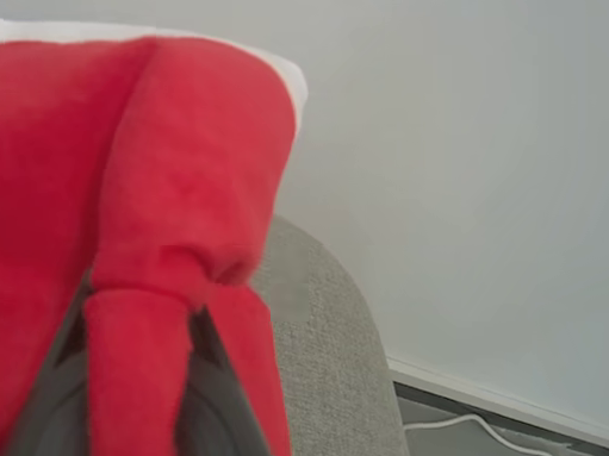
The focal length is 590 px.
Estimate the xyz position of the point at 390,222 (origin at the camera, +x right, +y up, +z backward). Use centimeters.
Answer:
(7.6, 0.6, -58.6)

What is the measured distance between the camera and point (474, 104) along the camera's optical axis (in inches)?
18.96

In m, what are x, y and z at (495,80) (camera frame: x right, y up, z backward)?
(0.133, 0.107, -0.464)

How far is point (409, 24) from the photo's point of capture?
407 millimetres

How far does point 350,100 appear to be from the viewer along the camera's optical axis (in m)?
0.457

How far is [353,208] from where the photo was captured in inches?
22.19

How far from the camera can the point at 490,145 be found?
0.523 metres

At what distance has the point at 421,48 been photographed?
16.81 inches

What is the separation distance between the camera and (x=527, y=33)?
0.430 meters

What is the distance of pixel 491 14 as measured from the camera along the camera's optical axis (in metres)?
0.412

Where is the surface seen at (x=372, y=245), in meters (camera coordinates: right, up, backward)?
(0.063, -0.017, -0.611)

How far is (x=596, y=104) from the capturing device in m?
0.499
